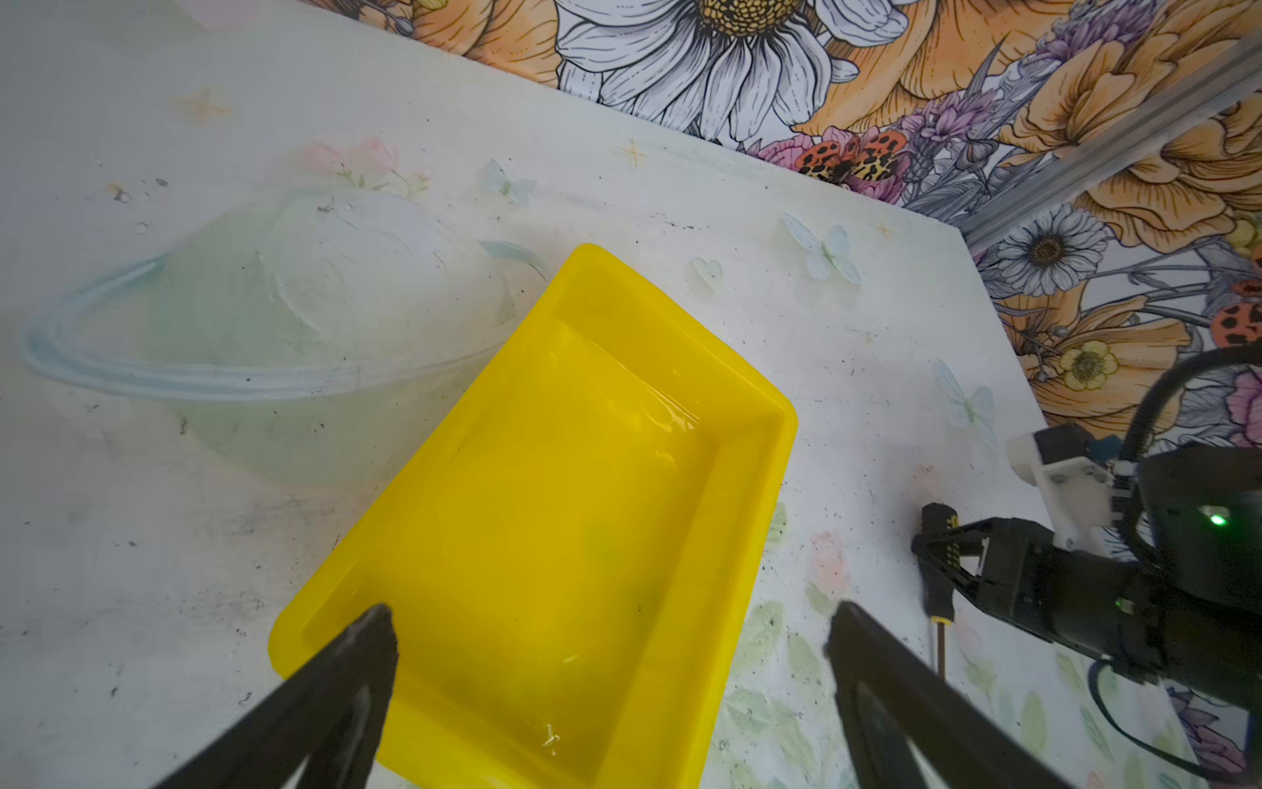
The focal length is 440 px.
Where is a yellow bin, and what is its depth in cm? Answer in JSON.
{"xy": [559, 546], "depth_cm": 26.6}
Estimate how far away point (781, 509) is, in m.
0.343
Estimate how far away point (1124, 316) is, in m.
0.593
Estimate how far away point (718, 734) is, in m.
0.266
